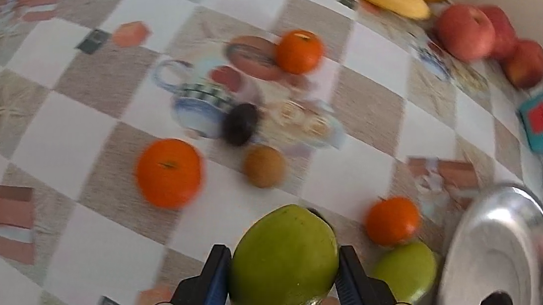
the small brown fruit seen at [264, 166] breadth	2.5 cm
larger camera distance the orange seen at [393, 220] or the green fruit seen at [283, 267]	the orange
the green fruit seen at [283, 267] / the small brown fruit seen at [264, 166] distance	9.1 cm
